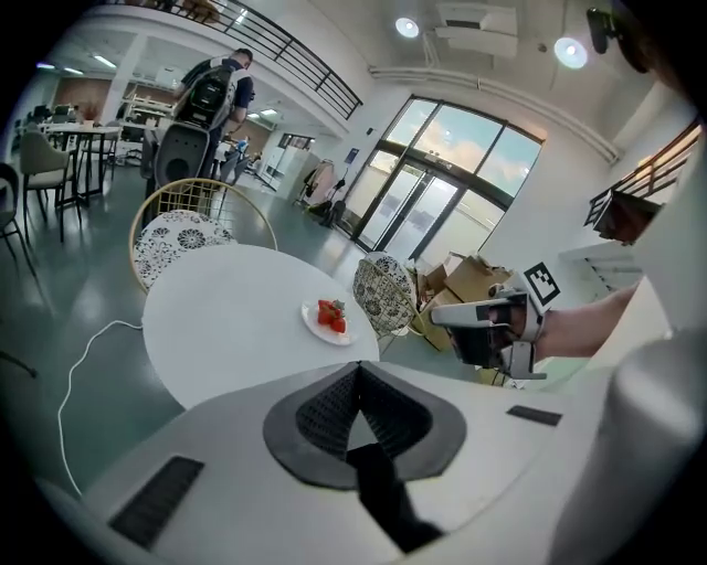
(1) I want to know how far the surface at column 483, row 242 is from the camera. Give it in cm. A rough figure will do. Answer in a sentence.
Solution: From the lens, the surface at column 483, row 242 is about 295 cm away.
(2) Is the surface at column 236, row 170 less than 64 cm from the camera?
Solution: No.
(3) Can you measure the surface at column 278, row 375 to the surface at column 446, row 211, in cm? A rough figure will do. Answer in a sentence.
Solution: The estimated distance from the surface at column 446, row 211 to the surface at column 278, row 375 is 403 cm.
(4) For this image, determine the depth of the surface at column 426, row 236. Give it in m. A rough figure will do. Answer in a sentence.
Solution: The distance between the lens and the surface at column 426, row 236 is 3.51 m.
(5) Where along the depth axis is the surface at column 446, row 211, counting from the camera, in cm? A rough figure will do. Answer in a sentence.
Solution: The depth of the surface at column 446, row 211 is 323 cm.
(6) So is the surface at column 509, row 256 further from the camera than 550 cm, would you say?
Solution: No.
